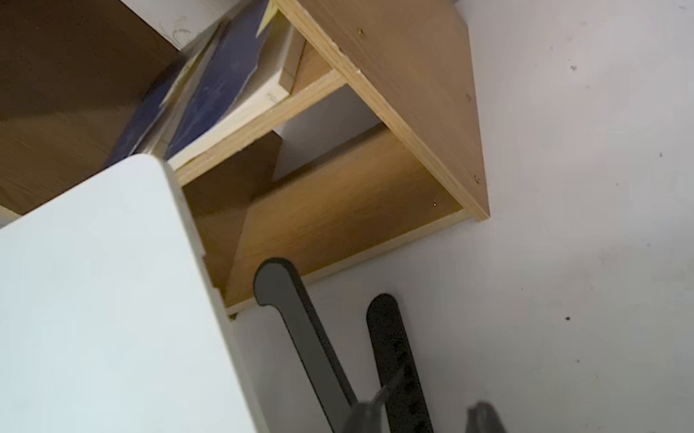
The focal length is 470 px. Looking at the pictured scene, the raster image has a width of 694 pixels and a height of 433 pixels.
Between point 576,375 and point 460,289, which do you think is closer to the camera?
point 576,375

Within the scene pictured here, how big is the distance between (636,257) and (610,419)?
0.09 meters

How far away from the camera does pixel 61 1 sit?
500mm

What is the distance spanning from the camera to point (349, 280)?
1.420ft

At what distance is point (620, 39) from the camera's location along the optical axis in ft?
1.14

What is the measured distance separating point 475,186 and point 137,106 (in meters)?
0.38

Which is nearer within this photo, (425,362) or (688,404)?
(688,404)

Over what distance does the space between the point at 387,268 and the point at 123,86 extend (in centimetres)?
34.5

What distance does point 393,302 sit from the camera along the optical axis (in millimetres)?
379

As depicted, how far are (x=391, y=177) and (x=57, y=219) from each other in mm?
290

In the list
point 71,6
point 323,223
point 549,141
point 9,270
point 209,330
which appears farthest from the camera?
point 71,6

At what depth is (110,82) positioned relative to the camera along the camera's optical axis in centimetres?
51.5

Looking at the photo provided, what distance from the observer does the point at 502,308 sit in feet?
1.04

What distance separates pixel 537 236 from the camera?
32.2 cm

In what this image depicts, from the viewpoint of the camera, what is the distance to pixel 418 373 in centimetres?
33.9

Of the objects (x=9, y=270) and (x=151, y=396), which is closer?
(x=151, y=396)

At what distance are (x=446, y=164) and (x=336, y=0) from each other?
0.419 ft

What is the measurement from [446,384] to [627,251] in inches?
5.67

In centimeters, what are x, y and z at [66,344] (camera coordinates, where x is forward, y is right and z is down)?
(17.1, -8.9, 3.8)

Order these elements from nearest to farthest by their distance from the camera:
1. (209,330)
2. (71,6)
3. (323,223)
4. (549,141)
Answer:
(209,330), (549,141), (323,223), (71,6)

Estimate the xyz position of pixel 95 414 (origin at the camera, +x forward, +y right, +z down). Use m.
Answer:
(0.163, -0.076, 0.056)

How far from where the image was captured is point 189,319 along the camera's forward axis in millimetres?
158

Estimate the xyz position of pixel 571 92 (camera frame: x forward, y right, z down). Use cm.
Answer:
(35.8, 18.9, -9.7)
